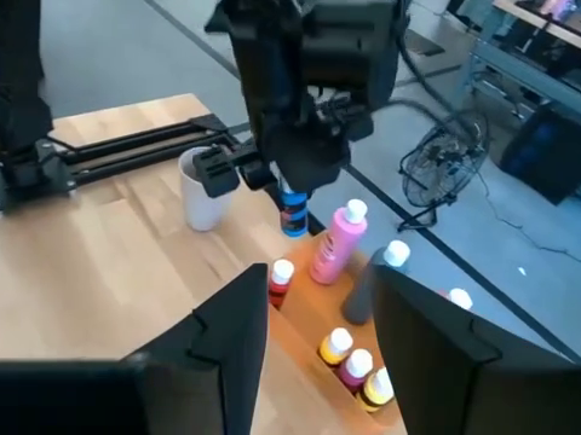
the grey bottle near [392, 254] offset from gripper (L/R) - right 0.124 metres
the grey bottle near [392, 254] forward offset from fingertips along the gripper's axis - 0.358 metres
